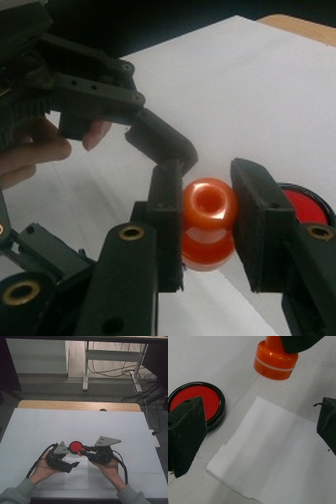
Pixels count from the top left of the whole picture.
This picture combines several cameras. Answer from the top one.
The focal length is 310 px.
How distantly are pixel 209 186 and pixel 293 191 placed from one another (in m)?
0.155

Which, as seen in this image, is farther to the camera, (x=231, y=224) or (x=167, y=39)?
(x=167, y=39)

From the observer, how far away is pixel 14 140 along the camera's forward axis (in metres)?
0.183

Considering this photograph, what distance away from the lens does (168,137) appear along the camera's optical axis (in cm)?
16.2

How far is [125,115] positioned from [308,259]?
4.91 inches

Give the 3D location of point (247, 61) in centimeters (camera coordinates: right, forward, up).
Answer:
(10.8, 41.1, 14.6)

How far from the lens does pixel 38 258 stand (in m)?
0.115

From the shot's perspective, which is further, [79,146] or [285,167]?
[79,146]

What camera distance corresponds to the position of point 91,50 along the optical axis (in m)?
0.161

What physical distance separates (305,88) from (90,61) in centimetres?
26.9

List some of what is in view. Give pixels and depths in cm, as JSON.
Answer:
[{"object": "stamp", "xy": [206, 223], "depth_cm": 8.9}]

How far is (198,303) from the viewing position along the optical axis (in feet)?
0.615

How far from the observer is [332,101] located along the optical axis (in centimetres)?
31.4

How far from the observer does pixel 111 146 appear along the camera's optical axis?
0.321 m

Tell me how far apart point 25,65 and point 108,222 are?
0.142 metres

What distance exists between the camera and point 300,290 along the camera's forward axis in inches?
2.58

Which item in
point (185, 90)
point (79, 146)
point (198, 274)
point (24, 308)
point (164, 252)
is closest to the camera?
point (24, 308)

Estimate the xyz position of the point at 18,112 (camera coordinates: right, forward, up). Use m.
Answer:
(-0.071, 0.147, 0.026)
